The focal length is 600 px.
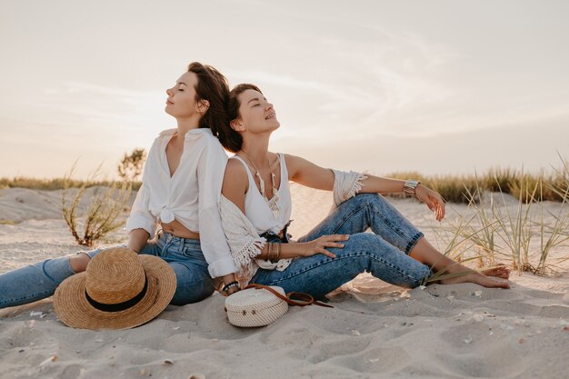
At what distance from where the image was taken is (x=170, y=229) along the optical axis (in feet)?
12.2

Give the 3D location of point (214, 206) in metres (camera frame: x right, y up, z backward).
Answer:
(-0.40, -0.10, -3.44)

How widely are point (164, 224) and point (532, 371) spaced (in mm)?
2301

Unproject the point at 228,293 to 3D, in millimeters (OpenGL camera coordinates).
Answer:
(-322, -596, -3449)

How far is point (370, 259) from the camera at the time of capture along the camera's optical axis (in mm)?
3492

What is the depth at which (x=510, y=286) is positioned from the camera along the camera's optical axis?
150 inches

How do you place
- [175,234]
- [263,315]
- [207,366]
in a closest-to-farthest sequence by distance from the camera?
[207,366] → [263,315] → [175,234]

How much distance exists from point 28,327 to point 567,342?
8.72 feet

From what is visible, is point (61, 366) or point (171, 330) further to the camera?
point (171, 330)

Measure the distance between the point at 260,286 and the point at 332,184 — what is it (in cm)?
103

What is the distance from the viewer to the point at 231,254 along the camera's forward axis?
11.3 ft

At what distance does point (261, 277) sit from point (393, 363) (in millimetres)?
1244

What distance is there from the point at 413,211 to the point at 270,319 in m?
7.30

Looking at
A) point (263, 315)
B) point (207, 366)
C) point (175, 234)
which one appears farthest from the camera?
point (175, 234)

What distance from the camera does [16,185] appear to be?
15.8m

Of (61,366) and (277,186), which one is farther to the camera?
(277,186)

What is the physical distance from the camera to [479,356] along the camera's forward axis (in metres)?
2.50

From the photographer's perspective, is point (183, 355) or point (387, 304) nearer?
point (183, 355)

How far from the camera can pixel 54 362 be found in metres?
2.68

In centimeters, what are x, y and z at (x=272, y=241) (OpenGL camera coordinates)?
(-8, -32, -367)

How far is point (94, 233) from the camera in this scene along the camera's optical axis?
7840 mm

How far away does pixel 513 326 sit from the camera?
106 inches

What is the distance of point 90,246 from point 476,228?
4.89 metres
